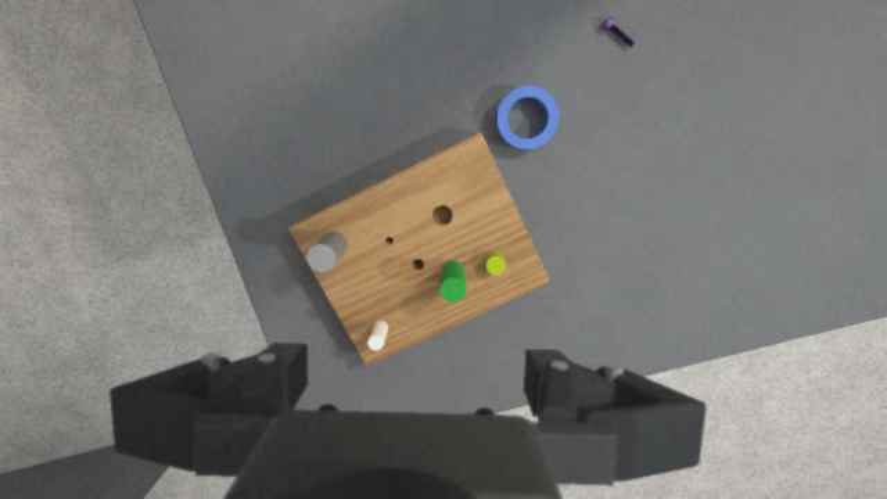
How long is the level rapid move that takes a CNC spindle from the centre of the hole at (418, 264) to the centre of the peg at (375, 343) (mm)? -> 64
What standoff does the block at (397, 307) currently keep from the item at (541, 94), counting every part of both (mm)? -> 14
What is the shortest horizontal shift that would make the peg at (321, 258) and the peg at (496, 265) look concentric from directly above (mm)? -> 130
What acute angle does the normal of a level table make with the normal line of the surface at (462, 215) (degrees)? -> 0
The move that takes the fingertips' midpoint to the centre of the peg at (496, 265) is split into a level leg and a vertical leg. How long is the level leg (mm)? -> 59
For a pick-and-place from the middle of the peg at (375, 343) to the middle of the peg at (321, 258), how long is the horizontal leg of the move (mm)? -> 80
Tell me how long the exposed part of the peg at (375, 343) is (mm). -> 31
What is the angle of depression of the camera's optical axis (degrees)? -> 76
